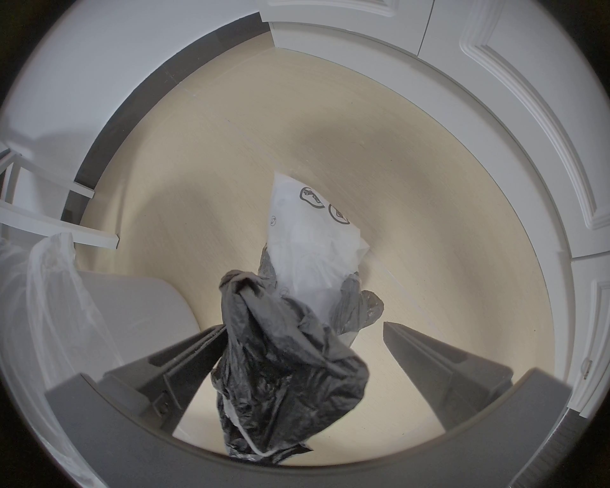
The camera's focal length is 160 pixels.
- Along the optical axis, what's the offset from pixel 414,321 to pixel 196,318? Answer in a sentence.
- Depth difference is 2.9 centimeters.
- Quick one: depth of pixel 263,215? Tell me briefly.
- Looks like 19.8 centimeters.
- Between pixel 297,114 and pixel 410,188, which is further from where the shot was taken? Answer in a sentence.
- Pixel 297,114 lies farther out.
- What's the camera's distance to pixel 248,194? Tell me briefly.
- About 20.5 centimeters from the camera.
